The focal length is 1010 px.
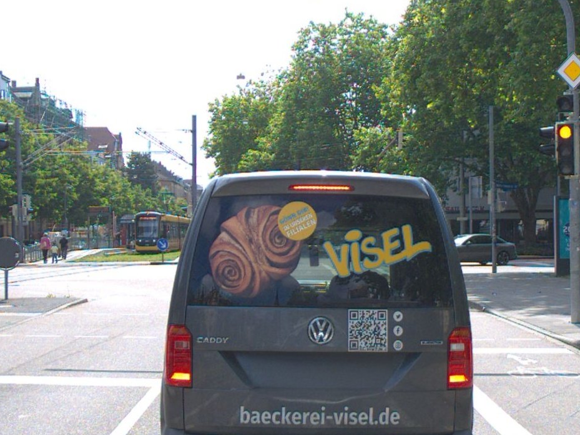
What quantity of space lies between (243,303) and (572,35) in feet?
103

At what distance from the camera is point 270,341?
4974 millimetres

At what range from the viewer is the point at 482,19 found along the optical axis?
1241 inches

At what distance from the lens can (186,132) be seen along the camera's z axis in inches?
2290

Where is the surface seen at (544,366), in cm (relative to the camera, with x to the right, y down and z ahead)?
(299, 167, 1178)

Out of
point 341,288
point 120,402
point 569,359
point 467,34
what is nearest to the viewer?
point 341,288

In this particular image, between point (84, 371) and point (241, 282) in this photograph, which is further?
point (84, 371)

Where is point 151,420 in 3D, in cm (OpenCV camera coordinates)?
(-114, 159, 829)

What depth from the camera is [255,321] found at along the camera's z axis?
16.4 feet

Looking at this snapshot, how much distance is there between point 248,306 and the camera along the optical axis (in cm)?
498

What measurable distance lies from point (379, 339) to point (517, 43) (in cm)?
2965

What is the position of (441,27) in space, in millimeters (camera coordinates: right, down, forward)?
(5126, -6092, 33984)

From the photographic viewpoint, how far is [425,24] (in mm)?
39614

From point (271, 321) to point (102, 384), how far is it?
5.51 m

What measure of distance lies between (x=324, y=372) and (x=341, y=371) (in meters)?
0.13

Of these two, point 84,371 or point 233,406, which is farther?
point 84,371

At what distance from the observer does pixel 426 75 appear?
119ft

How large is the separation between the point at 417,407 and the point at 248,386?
2.76ft

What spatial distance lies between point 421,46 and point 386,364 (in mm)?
33084

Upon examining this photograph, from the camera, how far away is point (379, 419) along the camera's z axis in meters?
4.90

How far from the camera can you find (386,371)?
16.3ft

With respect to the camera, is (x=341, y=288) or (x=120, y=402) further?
(x=120, y=402)

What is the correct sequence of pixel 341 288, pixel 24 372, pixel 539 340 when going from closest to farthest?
pixel 341 288 → pixel 24 372 → pixel 539 340
